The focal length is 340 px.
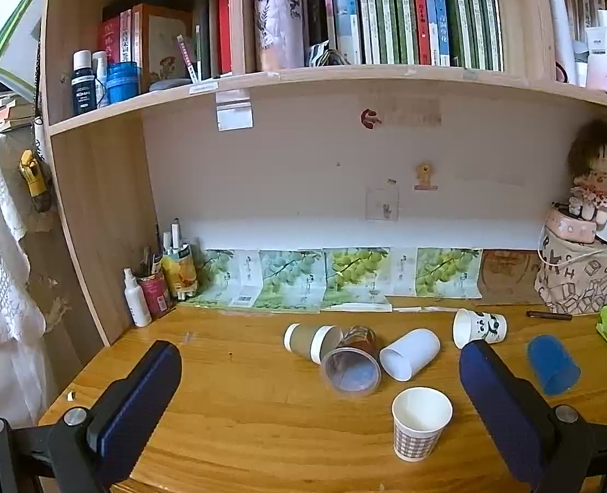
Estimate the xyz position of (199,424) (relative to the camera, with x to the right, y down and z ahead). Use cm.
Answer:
(-15.6, 26.3, 43.1)

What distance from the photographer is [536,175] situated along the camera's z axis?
599 mm

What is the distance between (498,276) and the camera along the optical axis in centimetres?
70.1

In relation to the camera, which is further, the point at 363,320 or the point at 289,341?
the point at 363,320

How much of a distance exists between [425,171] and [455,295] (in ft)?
0.950

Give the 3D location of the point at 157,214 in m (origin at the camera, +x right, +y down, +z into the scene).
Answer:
(-0.373, -0.081, 0.798)

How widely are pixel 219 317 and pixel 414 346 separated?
412mm

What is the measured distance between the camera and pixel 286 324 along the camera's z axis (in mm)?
666

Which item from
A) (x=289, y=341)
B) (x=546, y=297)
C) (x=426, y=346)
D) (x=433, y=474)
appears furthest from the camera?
(x=546, y=297)

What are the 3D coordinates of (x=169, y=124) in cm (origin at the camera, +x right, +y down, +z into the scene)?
(-31.6, -28.3, 70.6)

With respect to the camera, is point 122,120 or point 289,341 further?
point 122,120

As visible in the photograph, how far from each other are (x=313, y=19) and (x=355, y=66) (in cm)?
18.2

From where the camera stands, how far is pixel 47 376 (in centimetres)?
50.4

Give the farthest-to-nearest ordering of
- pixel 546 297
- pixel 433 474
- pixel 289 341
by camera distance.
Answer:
pixel 546 297 → pixel 289 341 → pixel 433 474

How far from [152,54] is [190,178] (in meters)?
0.308

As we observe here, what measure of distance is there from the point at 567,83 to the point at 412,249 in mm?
491

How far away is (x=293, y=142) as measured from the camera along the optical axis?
26.77 inches

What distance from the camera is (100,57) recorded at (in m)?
0.476

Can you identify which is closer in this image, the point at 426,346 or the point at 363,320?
the point at 426,346

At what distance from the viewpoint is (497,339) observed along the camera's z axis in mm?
512

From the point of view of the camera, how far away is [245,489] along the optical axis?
1.080 feet

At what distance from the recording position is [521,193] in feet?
2.045

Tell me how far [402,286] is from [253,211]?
1.256 feet
